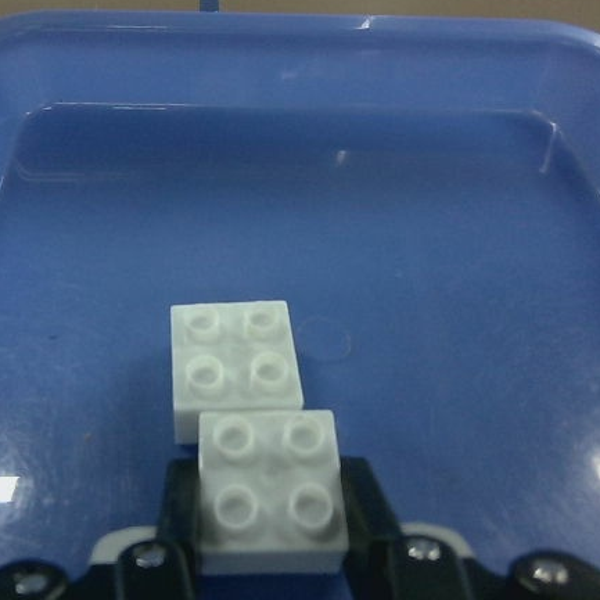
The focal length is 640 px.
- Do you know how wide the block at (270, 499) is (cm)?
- 3.0 centimetres.
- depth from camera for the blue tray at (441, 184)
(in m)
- 0.237 metres.
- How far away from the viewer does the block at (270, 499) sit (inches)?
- 5.5 inches.
